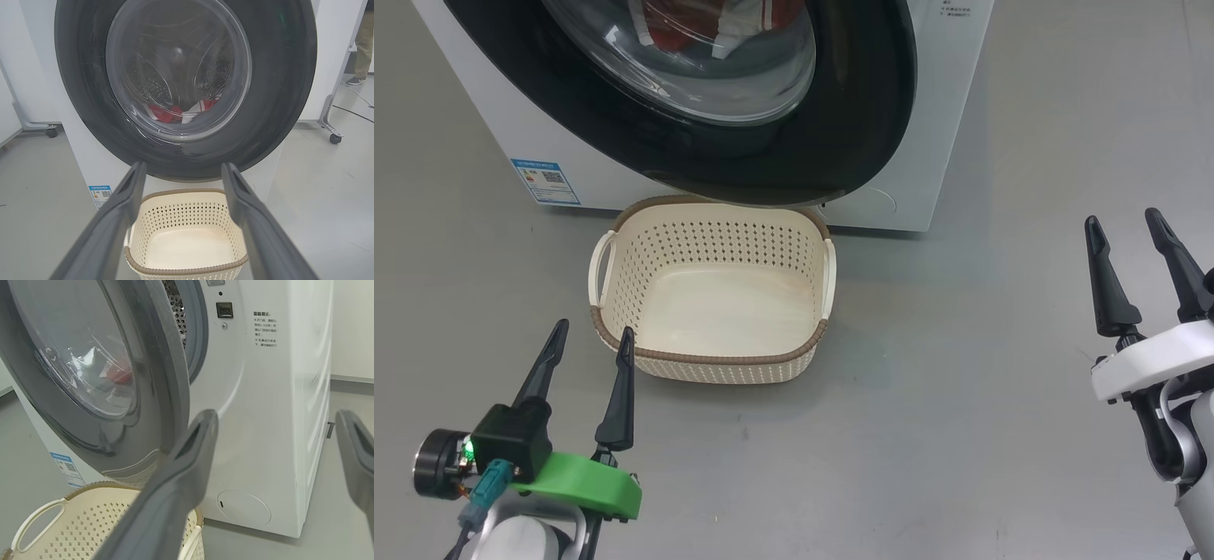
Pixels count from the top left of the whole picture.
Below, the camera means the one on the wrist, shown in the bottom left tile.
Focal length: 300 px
Quick one: depth of the door at pixel (x=74, y=329)? -> 589 millimeters
What's the distance to pixel (x=7, y=281) from the camera position? -> 549 millimeters
In this image, is pixel (x=11, y=518) over 400 millimeters away from the camera? -> yes
Where along the depth axis is pixel (x=328, y=460), counting from the camera? -> 755 millimeters
What's the z-distance of pixel (x=226, y=519) from the camera? -> 631 millimeters
Distance of pixel (x=272, y=348) from the lens? -> 372 millimeters
What's the range from the camera to pixel (x=72, y=470)? -> 785 millimeters
